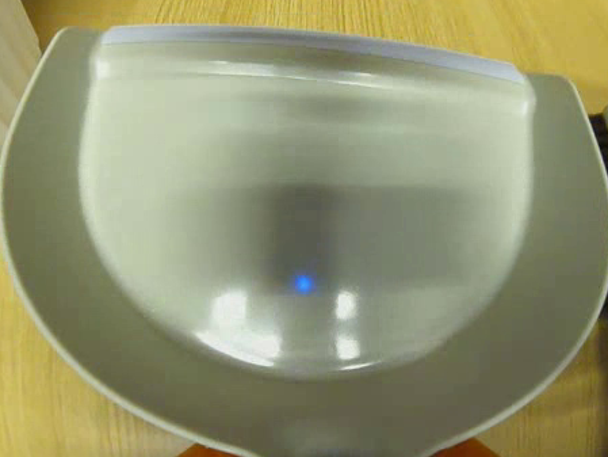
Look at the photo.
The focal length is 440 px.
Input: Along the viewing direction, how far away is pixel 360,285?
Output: 0.143 metres.
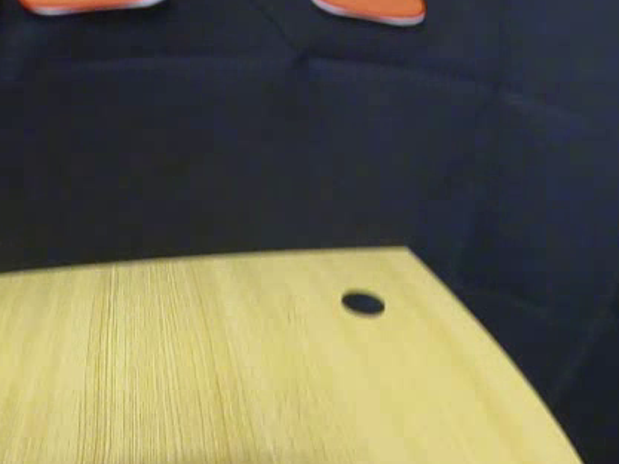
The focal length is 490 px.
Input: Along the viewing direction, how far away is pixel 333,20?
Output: 0.463 metres.
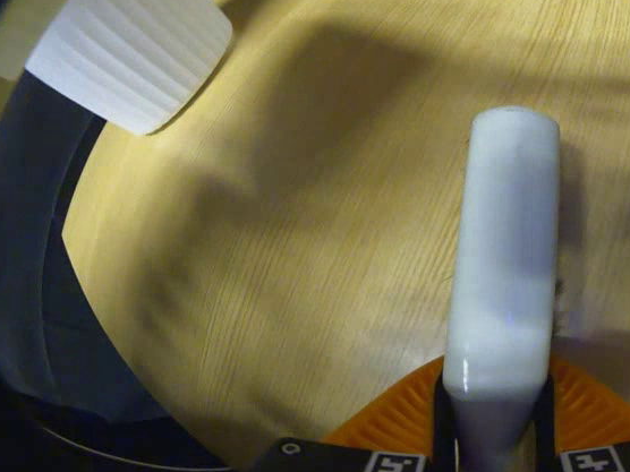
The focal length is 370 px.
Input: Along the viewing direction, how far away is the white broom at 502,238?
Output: 0.098 metres.
